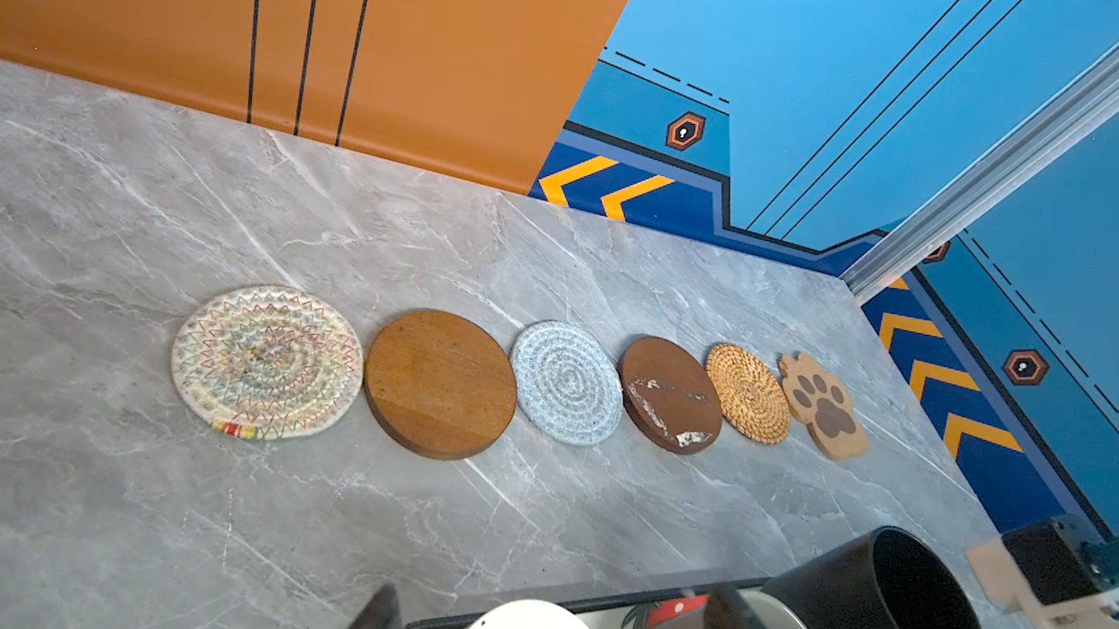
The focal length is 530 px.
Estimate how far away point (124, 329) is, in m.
0.309
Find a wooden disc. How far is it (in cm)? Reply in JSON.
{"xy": [442, 385], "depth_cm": 37.3}
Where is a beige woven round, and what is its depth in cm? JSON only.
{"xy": [756, 408], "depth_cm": 53.1}
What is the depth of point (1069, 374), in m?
0.640
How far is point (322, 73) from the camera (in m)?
0.451
